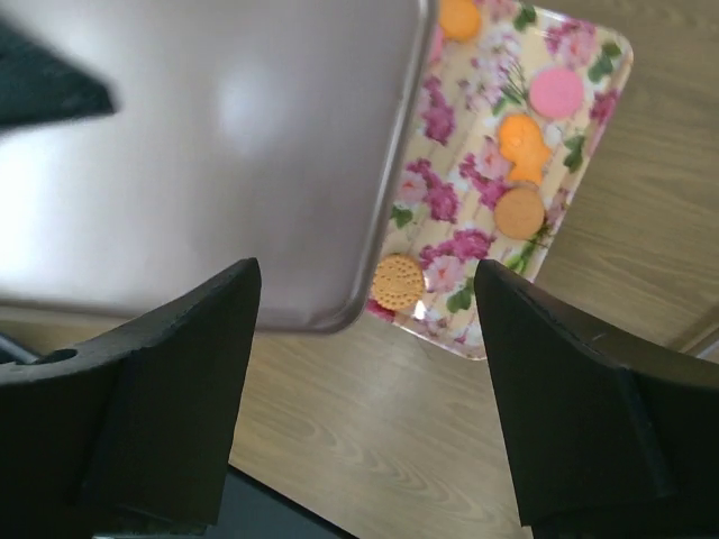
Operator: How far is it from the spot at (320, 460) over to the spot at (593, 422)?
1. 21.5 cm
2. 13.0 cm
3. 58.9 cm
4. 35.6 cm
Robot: 4
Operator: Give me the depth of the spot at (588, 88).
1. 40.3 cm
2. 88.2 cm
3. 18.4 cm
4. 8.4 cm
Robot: 1
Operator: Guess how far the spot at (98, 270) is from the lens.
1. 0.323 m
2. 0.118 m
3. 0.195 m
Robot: 3
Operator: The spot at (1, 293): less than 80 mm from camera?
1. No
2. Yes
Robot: 1
